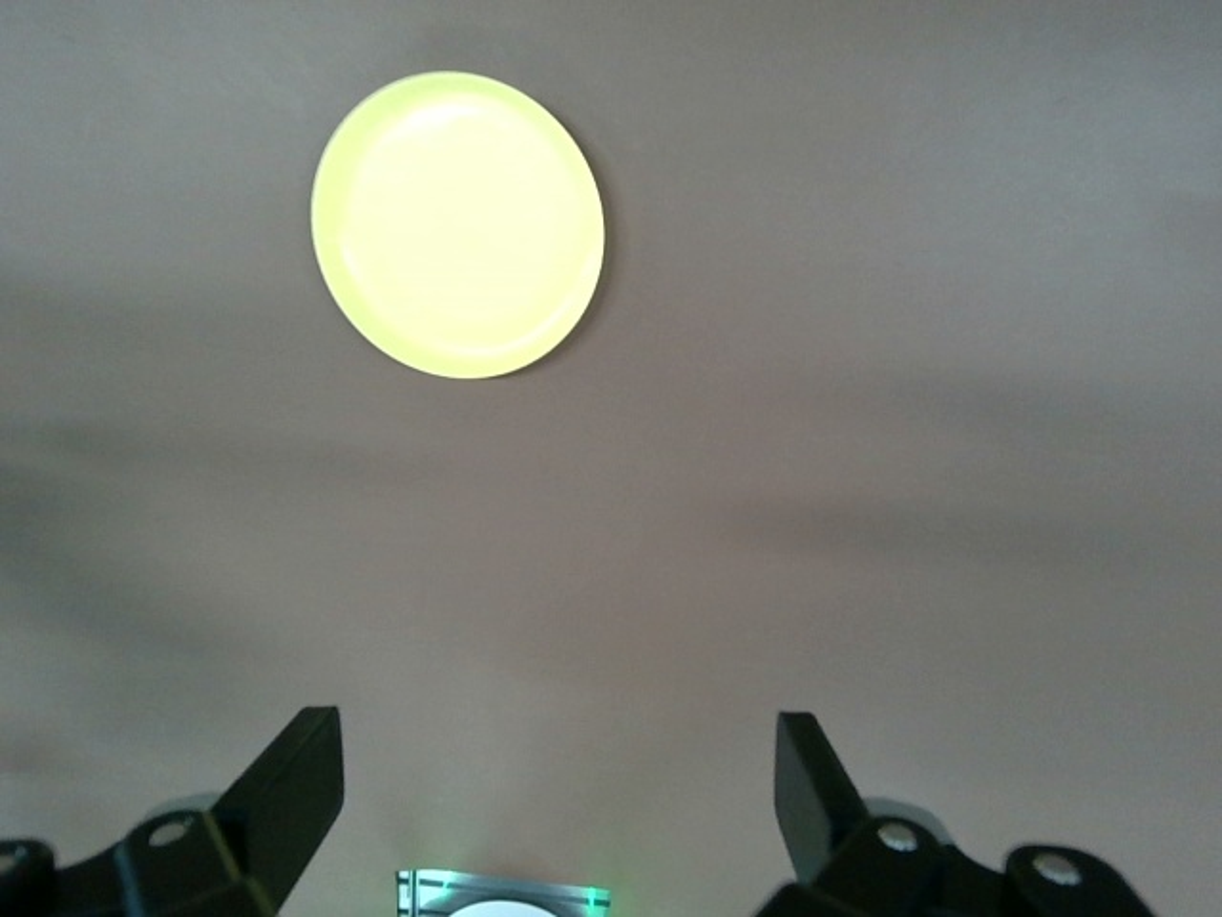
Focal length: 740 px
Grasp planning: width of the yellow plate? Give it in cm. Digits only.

18.4

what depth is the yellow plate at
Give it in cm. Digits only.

47.0

